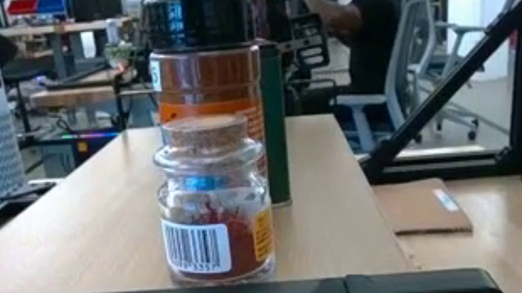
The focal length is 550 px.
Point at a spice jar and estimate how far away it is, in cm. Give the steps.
Position in the image: (213, 192)
Opposite edges: (160, 205), (266, 193)
Span in pixels = √((266 − 160)² + (205 − 193)²) = 107 px
Physical span ≈ 3.9 cm
Depth = focal length × physical span ÷ span in pixels = 550 × 3.9 ÷ 107 = 20.0 cm
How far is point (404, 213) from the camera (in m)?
0.64
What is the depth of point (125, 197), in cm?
30.2
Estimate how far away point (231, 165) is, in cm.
19.5
